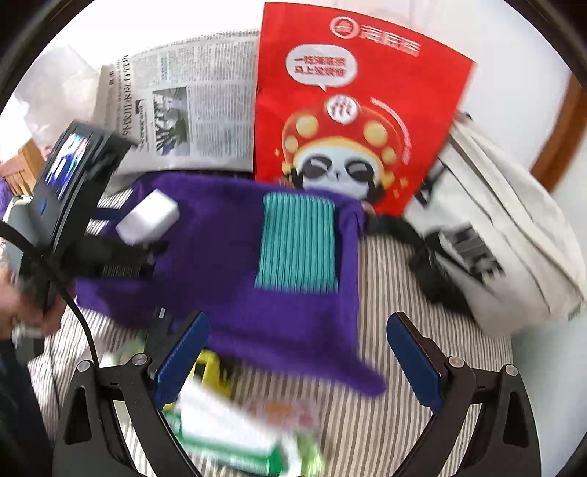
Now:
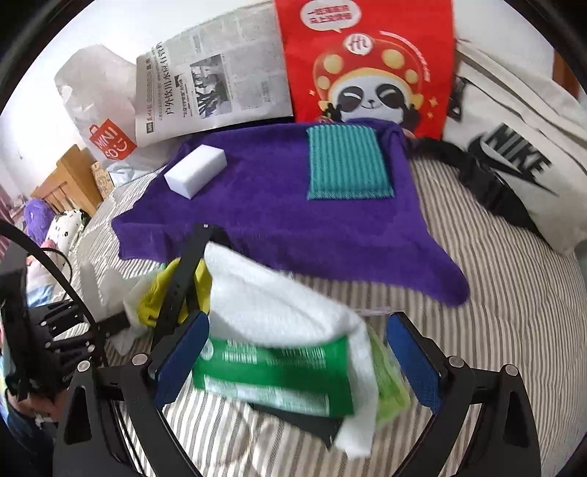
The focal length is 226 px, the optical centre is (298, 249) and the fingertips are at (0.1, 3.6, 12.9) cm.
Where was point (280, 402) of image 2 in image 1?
[234, 460]
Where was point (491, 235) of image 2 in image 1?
[423, 327]
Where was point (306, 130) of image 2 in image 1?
[264, 196]
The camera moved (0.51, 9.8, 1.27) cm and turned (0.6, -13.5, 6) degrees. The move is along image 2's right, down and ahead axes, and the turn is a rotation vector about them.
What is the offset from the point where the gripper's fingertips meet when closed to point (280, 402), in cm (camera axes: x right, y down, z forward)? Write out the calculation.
In image 1: (234, 460)
Lens distortion: too large to triangulate
Depth ≈ 11.8 cm
Right of the camera ≈ -1.1 cm
Down from the camera ≈ 9.6 cm
Offset = (right, down, depth) − fingertips = (-1.1, 9.6, 11.8) − (0.1, 3.6, 12.9) = (-1.2, 6.0, -1.1) cm
Is that point where the fingertips would close? no
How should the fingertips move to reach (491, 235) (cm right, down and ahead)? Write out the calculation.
In image 1: (423, 327)
Lens distortion: too large to triangulate
Depth ≈ 18.5 cm
Right of the camera ≈ 21.7 cm
Down from the camera ≈ -1.6 cm
Offset = (right, down, depth) − fingertips = (21.7, -1.6, 18.5) − (0.1, 3.6, 12.9) = (21.6, -5.2, 5.6) cm
Is that point where the fingertips would close? no
